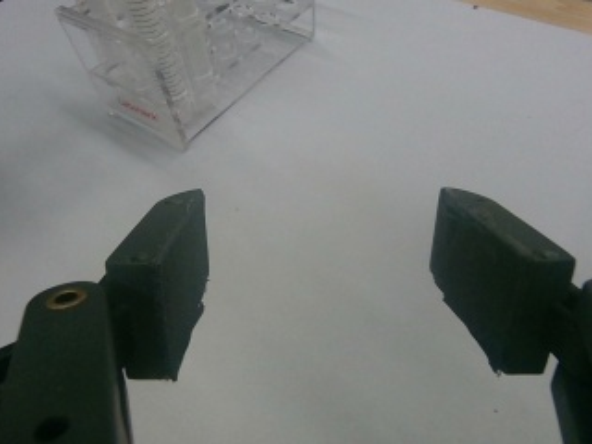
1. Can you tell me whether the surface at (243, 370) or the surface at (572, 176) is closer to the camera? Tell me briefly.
The surface at (243, 370), by the look of it.
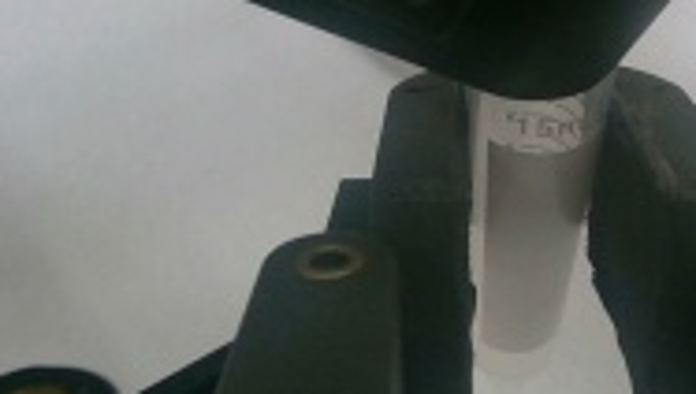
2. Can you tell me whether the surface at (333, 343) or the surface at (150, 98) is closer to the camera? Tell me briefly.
The surface at (333, 343), by the look of it.
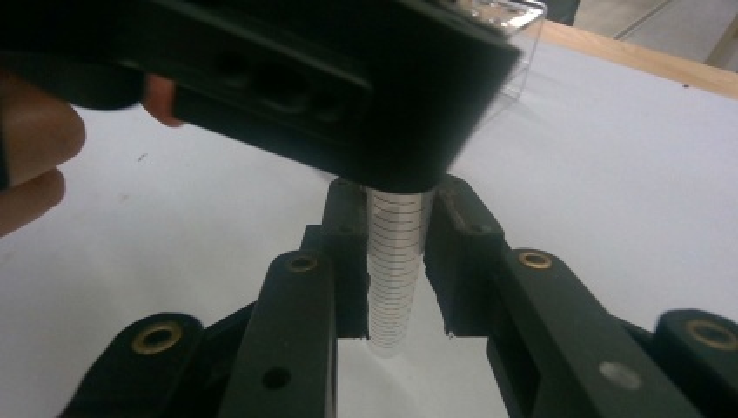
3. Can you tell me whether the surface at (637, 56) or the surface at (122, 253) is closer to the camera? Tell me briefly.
The surface at (122, 253), by the look of it.
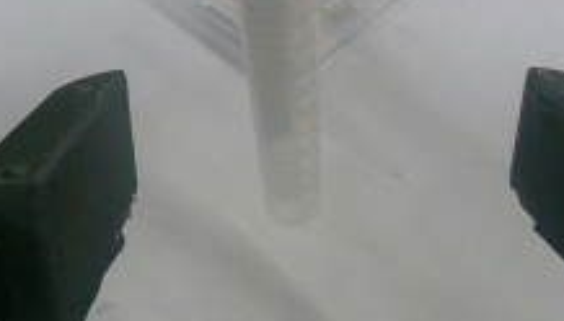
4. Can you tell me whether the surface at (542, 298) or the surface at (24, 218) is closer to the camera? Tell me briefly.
The surface at (24, 218), by the look of it.
